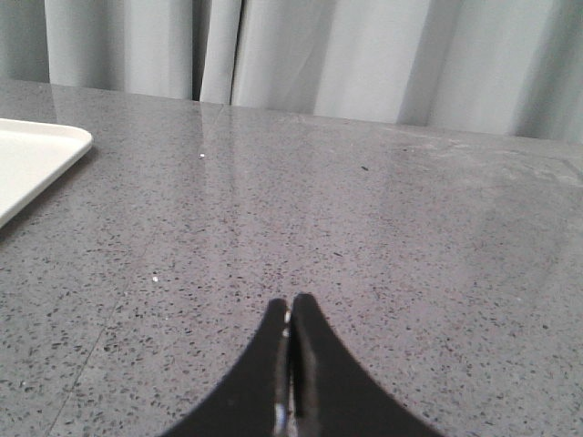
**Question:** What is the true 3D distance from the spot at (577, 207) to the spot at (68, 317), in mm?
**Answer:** Estimated: 437 mm.

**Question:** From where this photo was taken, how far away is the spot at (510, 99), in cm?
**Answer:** Looks like 62.9 cm.

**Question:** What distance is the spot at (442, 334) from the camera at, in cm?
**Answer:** The depth is 24.3 cm.

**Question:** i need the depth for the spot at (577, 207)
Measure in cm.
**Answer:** Close to 42.8 cm.

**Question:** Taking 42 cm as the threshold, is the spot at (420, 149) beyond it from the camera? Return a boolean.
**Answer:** true

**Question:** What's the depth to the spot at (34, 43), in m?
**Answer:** 0.610 m, roughly.

